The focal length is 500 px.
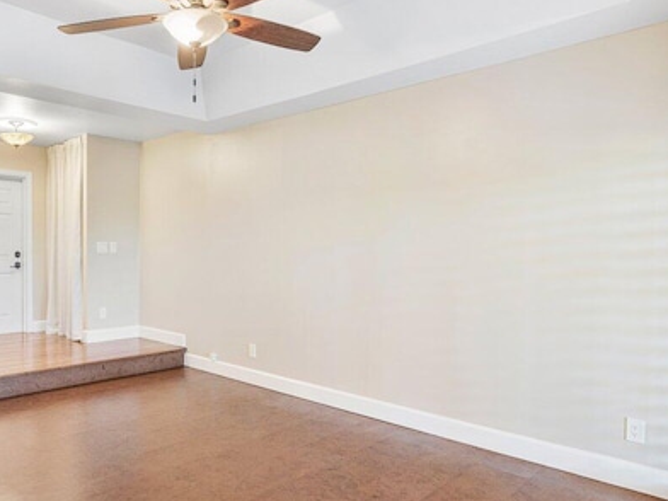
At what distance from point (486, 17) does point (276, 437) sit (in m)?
2.85

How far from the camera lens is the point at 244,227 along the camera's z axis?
476 centimetres

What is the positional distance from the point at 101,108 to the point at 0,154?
9.18ft

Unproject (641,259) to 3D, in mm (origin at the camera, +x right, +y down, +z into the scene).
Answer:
(1594, 56, 2963)

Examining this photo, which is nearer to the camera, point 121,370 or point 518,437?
point 518,437

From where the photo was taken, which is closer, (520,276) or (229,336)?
(520,276)

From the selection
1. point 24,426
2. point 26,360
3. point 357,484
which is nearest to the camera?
point 357,484

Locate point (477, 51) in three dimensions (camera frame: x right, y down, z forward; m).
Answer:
(0.81, -1.15, 3.14)

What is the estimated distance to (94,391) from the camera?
4.22m

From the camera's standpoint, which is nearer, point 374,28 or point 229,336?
point 374,28

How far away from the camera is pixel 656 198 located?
293cm

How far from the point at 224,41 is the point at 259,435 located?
2940 millimetres

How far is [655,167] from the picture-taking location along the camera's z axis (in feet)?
9.63

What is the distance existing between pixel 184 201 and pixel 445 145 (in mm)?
2953

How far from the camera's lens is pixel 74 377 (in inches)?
170

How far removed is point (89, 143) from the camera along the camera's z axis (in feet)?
17.6

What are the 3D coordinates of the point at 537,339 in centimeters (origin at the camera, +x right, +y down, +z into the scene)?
(119, 54, 325)

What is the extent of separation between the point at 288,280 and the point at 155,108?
6.01ft

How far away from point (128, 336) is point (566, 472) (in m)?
4.60

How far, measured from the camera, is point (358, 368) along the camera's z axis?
399 centimetres

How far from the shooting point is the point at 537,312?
3.25 m

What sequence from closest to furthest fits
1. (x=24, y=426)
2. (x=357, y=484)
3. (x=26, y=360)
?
(x=357, y=484) → (x=24, y=426) → (x=26, y=360)

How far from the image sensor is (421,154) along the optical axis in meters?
3.70
